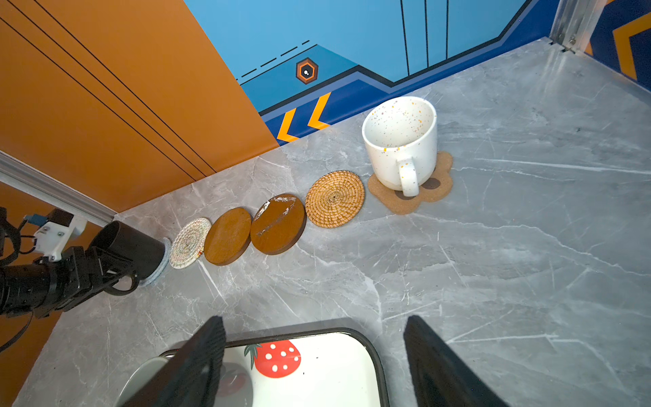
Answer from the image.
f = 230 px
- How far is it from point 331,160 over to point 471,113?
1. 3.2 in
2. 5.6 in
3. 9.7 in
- 3.
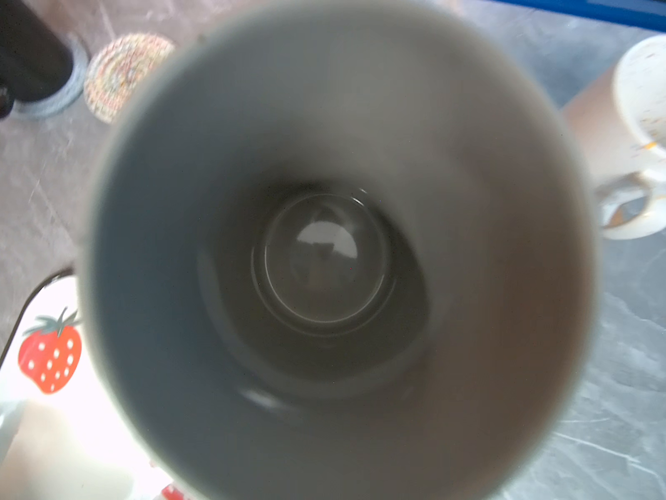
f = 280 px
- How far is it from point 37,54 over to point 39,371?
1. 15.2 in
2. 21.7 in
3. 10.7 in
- 3.
